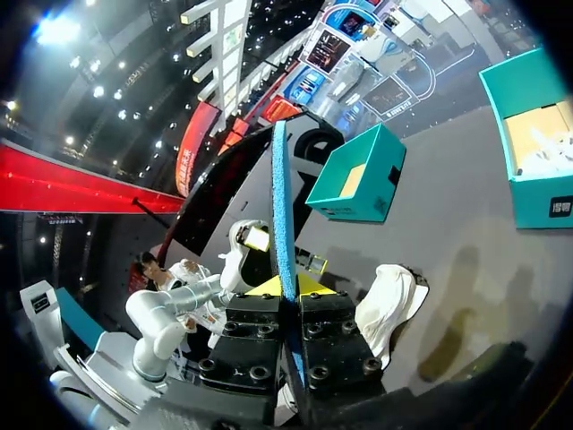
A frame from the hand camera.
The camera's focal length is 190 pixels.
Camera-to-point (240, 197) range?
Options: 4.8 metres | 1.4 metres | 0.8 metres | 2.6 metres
2.6 metres

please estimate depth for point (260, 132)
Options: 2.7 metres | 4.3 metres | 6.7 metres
2.7 metres

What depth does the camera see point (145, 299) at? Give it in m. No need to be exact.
0.4 metres

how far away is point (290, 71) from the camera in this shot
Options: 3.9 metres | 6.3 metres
6.3 metres

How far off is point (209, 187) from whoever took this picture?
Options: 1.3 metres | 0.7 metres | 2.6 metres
2.6 metres

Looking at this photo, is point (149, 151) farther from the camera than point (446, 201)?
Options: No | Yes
Yes

